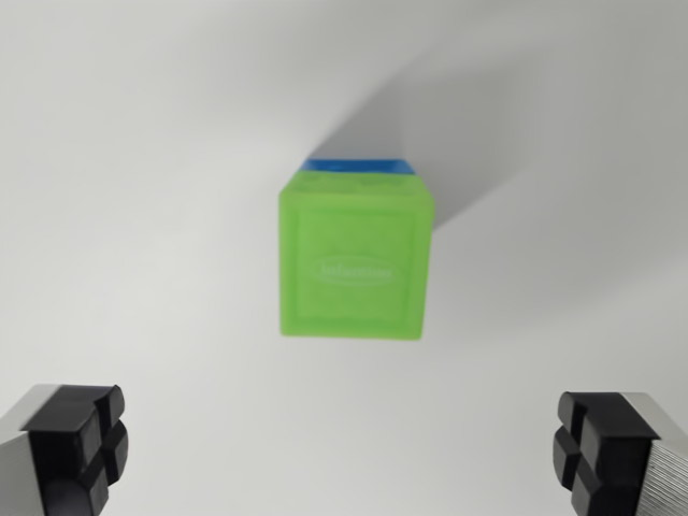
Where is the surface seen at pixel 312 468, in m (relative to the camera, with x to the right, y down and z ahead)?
(-0.025, 0.130, 0.342)

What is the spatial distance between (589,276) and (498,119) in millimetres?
102

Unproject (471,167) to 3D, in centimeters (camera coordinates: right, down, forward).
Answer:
(6.3, -4.9, 28.7)

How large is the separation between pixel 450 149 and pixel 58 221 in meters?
0.214

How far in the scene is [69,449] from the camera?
9.5 cm

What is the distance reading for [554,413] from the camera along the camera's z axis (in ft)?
1.079

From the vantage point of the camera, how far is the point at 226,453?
339 millimetres

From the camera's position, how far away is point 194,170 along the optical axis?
0.289 m

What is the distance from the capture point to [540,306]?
0.309 metres

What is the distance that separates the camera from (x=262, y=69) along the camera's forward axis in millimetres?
273

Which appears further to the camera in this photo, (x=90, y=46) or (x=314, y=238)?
(x=90, y=46)

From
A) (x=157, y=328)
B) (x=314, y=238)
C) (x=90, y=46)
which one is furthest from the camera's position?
(x=157, y=328)

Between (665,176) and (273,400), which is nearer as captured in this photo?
(665,176)

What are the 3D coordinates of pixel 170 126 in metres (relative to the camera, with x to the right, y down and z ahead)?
(-0.094, -0.069, 0.282)

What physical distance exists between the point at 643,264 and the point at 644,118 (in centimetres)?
7.9

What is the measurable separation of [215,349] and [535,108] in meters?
0.220

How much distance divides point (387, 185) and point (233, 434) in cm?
20.3

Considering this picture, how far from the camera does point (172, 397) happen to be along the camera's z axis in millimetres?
328

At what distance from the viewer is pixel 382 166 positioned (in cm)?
26.8

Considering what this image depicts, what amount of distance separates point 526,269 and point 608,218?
5.0 centimetres

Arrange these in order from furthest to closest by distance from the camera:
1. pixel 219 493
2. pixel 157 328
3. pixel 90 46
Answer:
pixel 219 493
pixel 157 328
pixel 90 46

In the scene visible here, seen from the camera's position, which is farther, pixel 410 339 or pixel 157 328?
pixel 157 328

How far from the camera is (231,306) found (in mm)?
311
